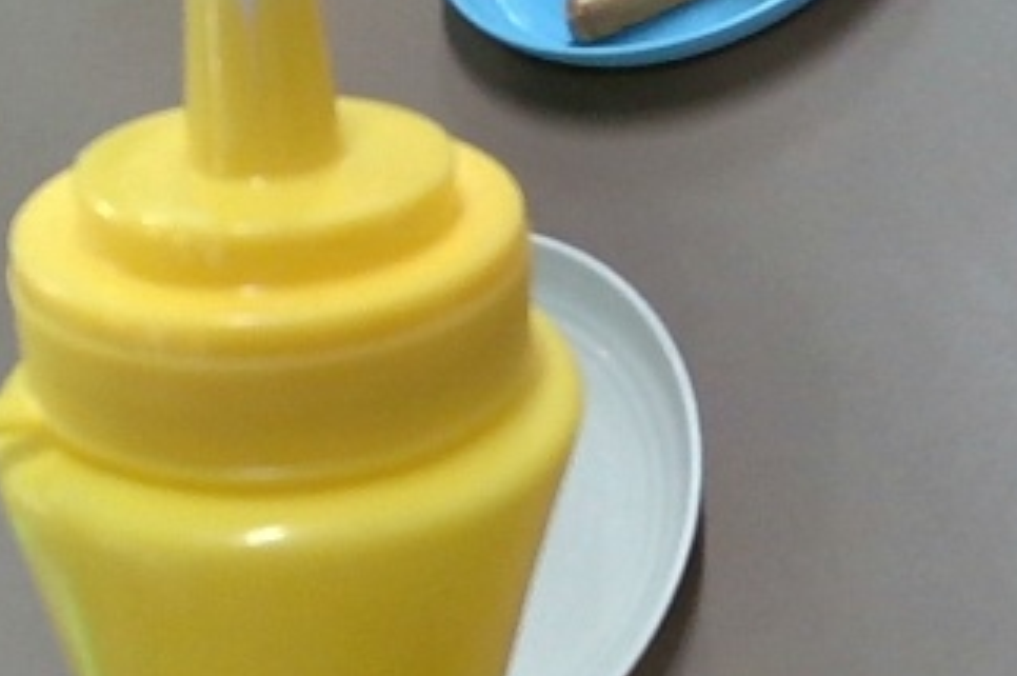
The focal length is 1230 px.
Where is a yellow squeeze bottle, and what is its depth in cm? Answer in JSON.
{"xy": [295, 377], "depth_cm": 7.5}
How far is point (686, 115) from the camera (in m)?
0.442
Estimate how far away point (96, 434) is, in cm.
7.9
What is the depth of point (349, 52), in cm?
52.7
